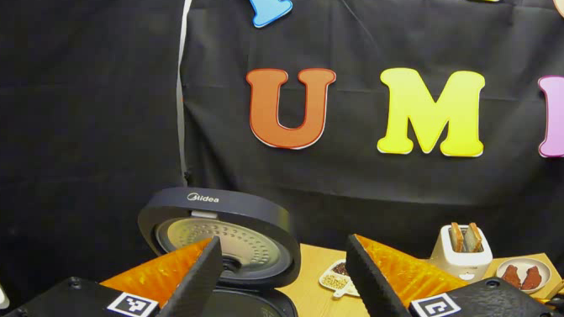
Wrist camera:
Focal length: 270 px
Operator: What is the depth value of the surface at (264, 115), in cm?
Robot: 89.9 centimeters.
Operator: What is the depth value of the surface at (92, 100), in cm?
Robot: 70.6 centimeters.
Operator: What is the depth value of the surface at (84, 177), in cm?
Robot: 72.1 centimeters.
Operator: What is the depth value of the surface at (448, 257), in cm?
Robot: 44.5 centimeters.
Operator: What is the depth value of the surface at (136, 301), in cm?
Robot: 7.2 centimeters.
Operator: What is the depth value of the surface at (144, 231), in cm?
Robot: 31.8 centimeters.
